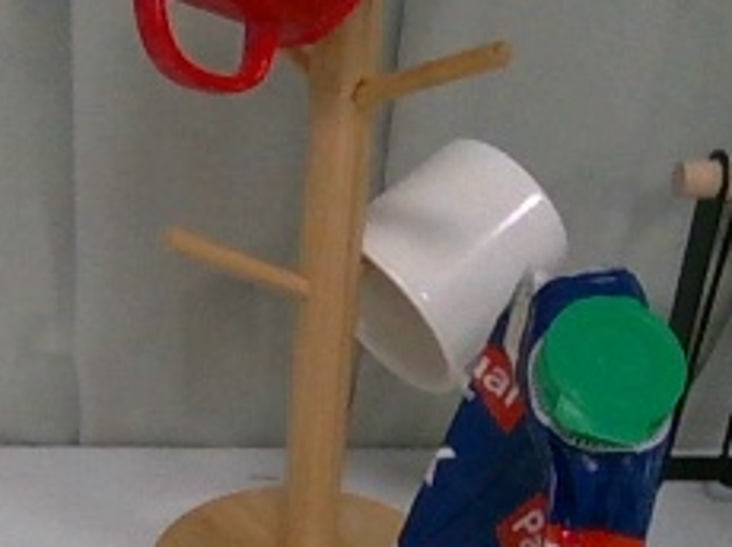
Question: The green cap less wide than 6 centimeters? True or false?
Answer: True.

